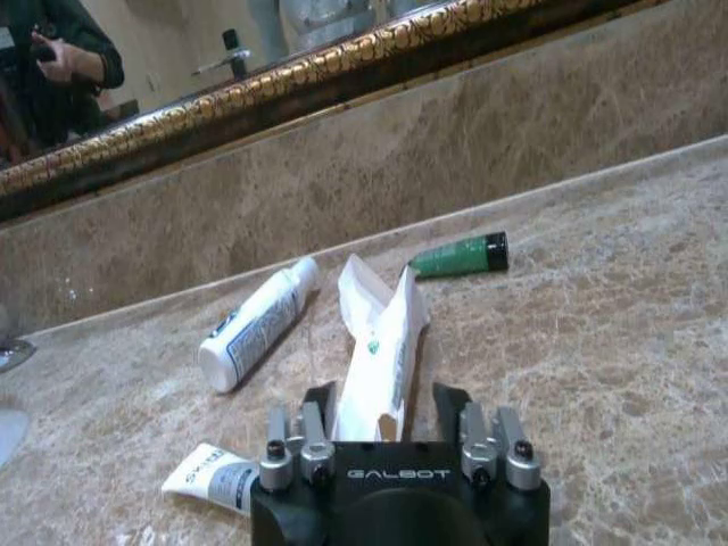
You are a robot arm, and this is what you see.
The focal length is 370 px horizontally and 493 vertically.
Input: Whats the length of the bottle-shaped tube at 255,323
Use m.
Output: ~0.141 metres
Input: I'd like the distance from the camera to the bottle-shaped tube at 255,323. Use m.
Output: ~0.321 metres
Input: distance camera the white tube at 211,476
Use m.
Output: ~0.220 metres
